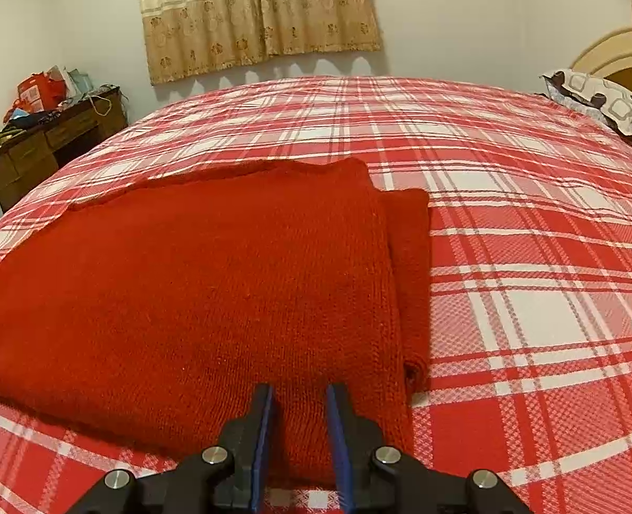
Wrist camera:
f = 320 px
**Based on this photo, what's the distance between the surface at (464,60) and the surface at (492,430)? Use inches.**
approx. 86.9 in

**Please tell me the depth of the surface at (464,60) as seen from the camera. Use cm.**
approx. 162.2 cm

